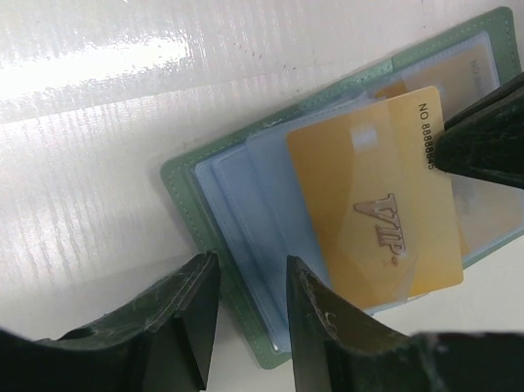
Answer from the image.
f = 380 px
(1) What's the depth of the gold credit card seen at (380, 204) in this frame? Use a full sentence.
Solution: Relative to the camera, the gold credit card seen at (380, 204) sits at a depth of 5.9 inches.
(2) Set the gripper width for the gold credit card seen at (380, 204): how wide is it? Use a full sentence.
Solution: The real width of the gold credit card seen at (380, 204) is roughly 2.3 inches.
